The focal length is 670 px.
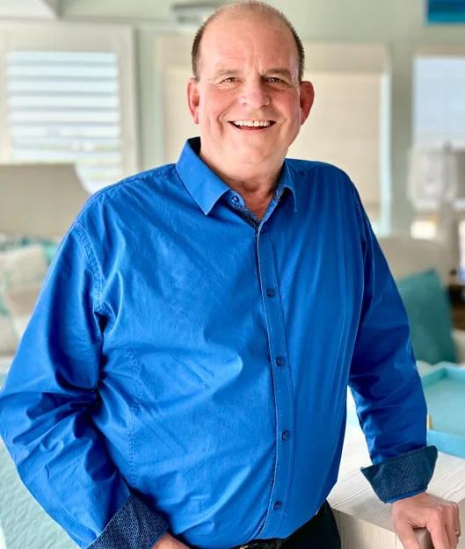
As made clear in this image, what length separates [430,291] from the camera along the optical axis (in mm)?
2744

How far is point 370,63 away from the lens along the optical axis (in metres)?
4.09

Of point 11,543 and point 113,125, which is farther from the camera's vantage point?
point 113,125

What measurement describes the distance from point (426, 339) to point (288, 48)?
186cm

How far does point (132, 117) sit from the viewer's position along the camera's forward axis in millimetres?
3785

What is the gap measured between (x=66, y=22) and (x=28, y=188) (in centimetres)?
96

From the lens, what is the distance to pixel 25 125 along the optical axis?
3623 millimetres

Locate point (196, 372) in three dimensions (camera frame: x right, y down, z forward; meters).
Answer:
(-0.05, 0.13, 0.87)

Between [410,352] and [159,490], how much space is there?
0.45m

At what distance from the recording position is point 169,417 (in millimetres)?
873

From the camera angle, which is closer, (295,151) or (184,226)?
(184,226)

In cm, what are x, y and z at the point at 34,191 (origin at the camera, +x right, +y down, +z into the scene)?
(-104, -44, 352)

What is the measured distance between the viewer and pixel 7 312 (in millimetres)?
2730

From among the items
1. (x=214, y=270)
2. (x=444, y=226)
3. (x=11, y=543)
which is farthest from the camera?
(x=444, y=226)

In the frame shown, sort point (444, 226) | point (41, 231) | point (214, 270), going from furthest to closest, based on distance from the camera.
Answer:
point (444, 226), point (41, 231), point (214, 270)

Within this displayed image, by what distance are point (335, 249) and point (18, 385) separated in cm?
47

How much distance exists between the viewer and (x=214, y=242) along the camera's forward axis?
90 cm

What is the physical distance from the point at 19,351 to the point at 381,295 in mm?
548

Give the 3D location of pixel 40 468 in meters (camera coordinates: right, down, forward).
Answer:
(-0.25, 0.25, 0.87)

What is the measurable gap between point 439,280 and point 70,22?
2.41 m

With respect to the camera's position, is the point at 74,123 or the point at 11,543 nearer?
the point at 11,543

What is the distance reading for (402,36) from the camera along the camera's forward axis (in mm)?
4086

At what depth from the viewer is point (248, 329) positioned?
0.88 metres
